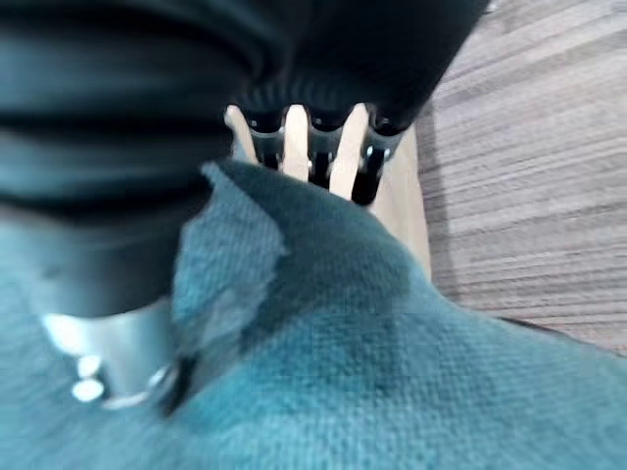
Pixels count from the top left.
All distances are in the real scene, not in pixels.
**Question:** Report the point-to-point distance between the spot at pixel (412, 313) and the spot at pixel (401, 372).
**Answer:** 17 mm.

**Question:** Tell me how far into the scene the spot at pixel (506, 142) sits, measured from the camera.
**Answer:** 496 mm.

**Question:** Of the spot at pixel (217, 360) and the spot at pixel (429, 230), which is a longer way from the camera?
**Answer:** The spot at pixel (429, 230).

**Question:** Please identify which of the spot at pixel (412, 313) and the spot at pixel (440, 163) is nearest the camera.
**Answer:** The spot at pixel (412, 313).

